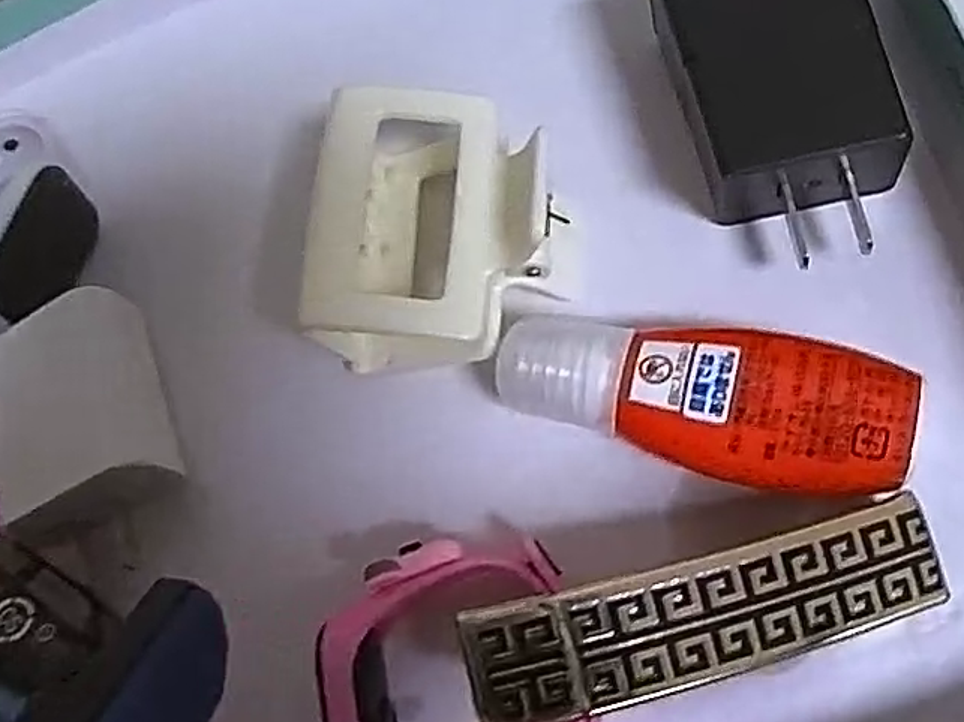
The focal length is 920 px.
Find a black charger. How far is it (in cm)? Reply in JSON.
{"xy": [771, 35], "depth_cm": 16.8}
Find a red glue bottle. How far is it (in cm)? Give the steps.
Position in the image: (745, 408)
Opposite edges: (495, 373), (915, 429)
Apparent span = √((915 - 495)² + (429 - 373)²) = 424 px
Actual span ≈ 7.6 cm
Distance = focal length × actual span / apparent span = 920 × 7.6 / 424 = 16.5 cm
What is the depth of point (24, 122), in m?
0.200
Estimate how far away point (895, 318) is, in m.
0.176
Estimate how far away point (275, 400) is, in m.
0.187
